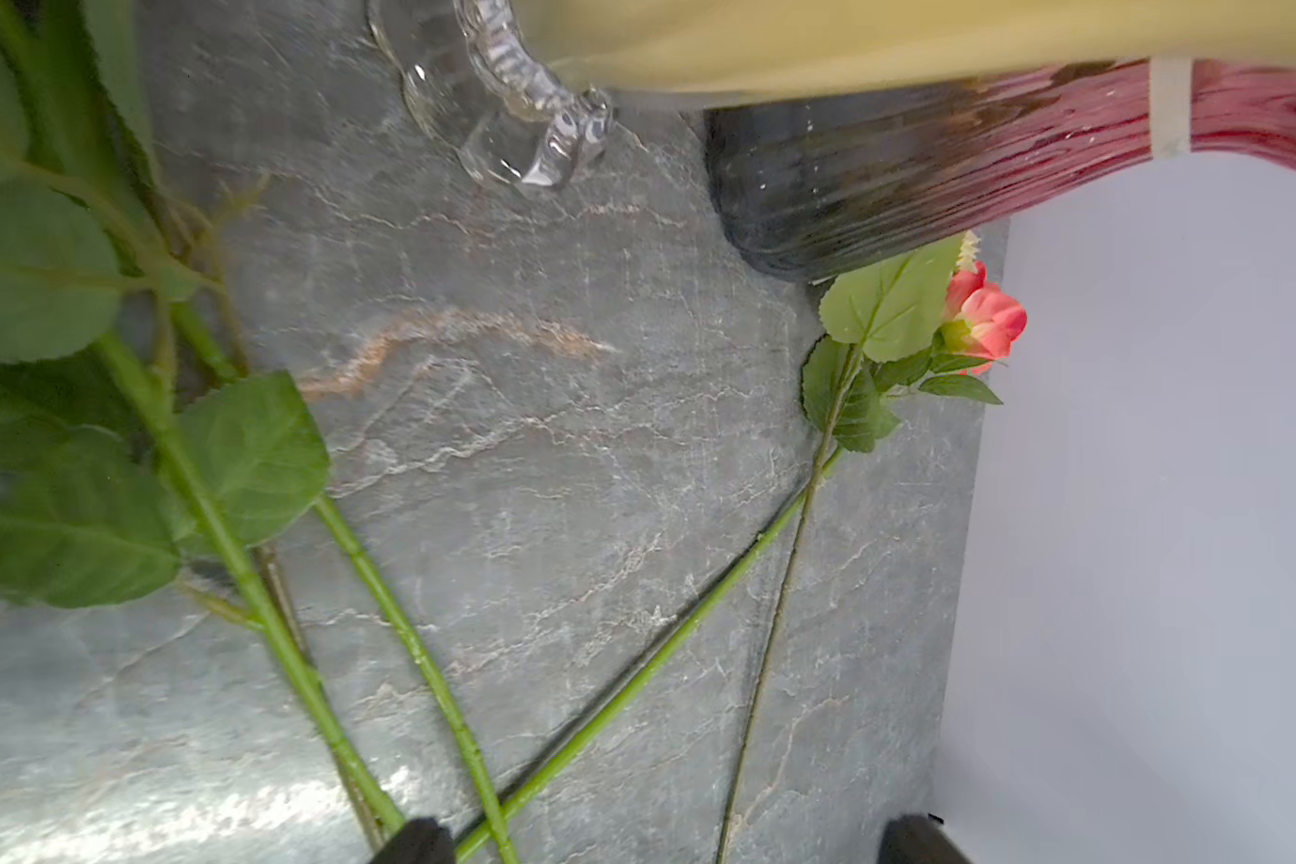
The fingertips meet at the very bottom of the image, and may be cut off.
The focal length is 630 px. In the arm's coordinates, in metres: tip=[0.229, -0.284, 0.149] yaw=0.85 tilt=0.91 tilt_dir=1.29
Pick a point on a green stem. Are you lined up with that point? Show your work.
Green stem: pixel (132, 375)
Going straight down, the gripper lands at: (310, 645)
Offset right in the image ≈ -0.036 m
Offset up in the image ≈ 0.068 m
Image right, in the arm's axes = (cos(yaw), sin(yaw)) = (cos(0.85), sin(0.85)) = (0.660, 0.751)
Image up, in the arm's axes = (-sin(yaw), cos(yaw)) = (-0.751, 0.660)
Move = offset right · image right + offset up · image up = -0.036 · (0.660, 0.751) + 0.068 · (-0.751, 0.660) = (-0.075, 0.018) m
New position = tip + move = (0.229, -0.284) + (-0.075, 0.018) = (0.154, -0.266) m
Length of the move = √((-0.075)² + 0.018²) = 0.077 m
Lined up (within 0.02 m)? 0.077 ≥ 0.02, so no
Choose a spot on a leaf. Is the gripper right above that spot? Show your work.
Leaf: pixel (69, 543)
Going straight down, the gripper lands at: (310, 645)
Offset right in the image ≈ -0.050 m
Offset up in the image ≈ 0.039 m
Image right, in the arm's axes = (cos(yaw), sin(yaw)) = (cos(0.85), sin(0.85)) = (0.660, 0.751)
Image up, in the arm's axes = (-sin(yaw), cos(yaw)) = (-0.751, 0.660)
Move = offset right · image right + offset up · image up = -0.050 · (0.660, 0.751) + 0.039 · (-0.751, 0.660) = (-0.062, -0.012) m
New position = tip + move = (0.229, -0.284) + (-0.062, -0.012) = (0.167, -0.296) m
Length of the move = √((-0.062)² + (-0.012)²) = 0.063 m
Lined up (within 0.02 m)? 0.063 ≥ 0.02, so no
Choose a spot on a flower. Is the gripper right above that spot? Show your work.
Flower: pixel (983, 317)
Going straight down, the gripper lands at: (310, 645)
Offset right in the image ≈ 0.424 m
Offset up in the image ≈ 0.118 m
Image right, in the arm's axes = (cos(yaw), sin(yaw)) = (cos(0.85), sin(0.85)) = (0.660, 0.751)
Image up, in the arm's axes = (-sin(yaw), cos(yaw)) = (-0.751, 0.660)
Move = offset right · image right + offset up · image up = 0.424 · (0.660, 0.751) + 0.118 · (-0.751, 0.660) = (0.191, 0.396) m
New position = tip + move = (0.229, -0.284) + (0.191, 0.396) = (0.420, 0.112) m
Length of the move = √(0.191² + 0.396²) = 0.440 m
Lined up (within 0.02 m)? 0.440 ≥ 0.02, so no
